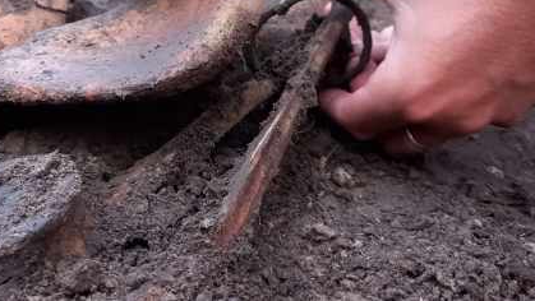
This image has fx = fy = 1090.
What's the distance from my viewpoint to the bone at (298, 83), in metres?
0.595 meters.
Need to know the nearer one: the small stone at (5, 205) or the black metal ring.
The small stone.
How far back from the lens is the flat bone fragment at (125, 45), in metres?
0.614 meters.
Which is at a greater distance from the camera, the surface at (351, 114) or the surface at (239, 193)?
The surface at (351, 114).
